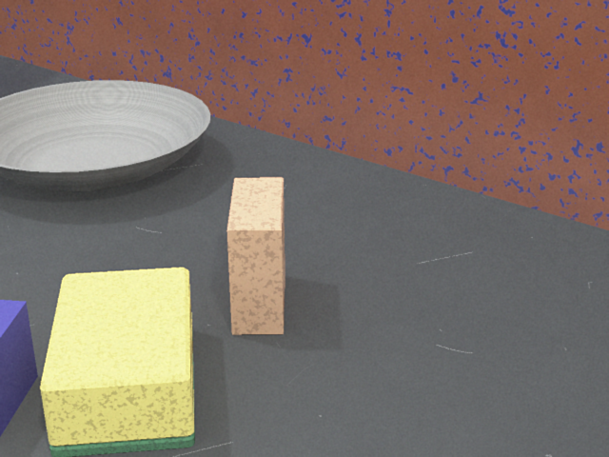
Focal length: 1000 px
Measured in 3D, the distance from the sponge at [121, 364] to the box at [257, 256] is 104 mm.
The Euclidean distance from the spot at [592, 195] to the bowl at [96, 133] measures 404 mm.
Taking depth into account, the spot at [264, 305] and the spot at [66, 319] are 108 mm apart.
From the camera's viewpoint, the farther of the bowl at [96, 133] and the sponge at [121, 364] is the bowl.
